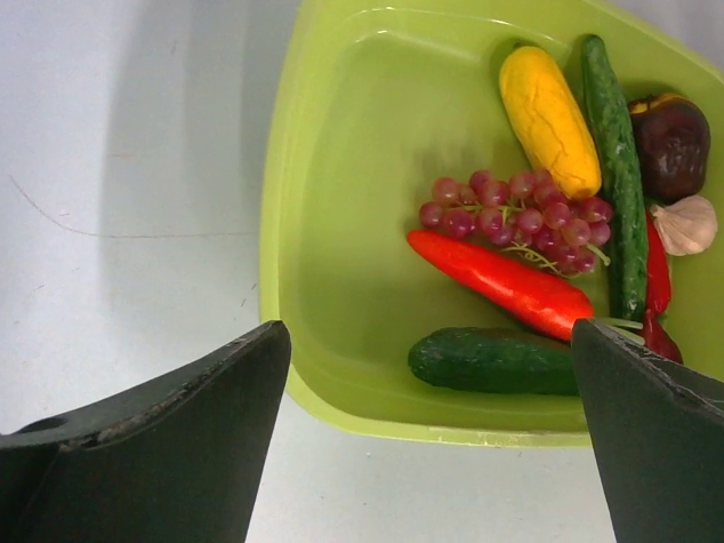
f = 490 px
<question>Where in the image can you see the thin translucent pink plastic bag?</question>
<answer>I can't spot any thin translucent pink plastic bag.</answer>
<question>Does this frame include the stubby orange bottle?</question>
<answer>no</answer>
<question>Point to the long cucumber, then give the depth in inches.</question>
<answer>column 621, row 166, 14.1 inches</answer>
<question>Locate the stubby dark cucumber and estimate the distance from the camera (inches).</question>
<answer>column 483, row 360, 12.0 inches</answer>
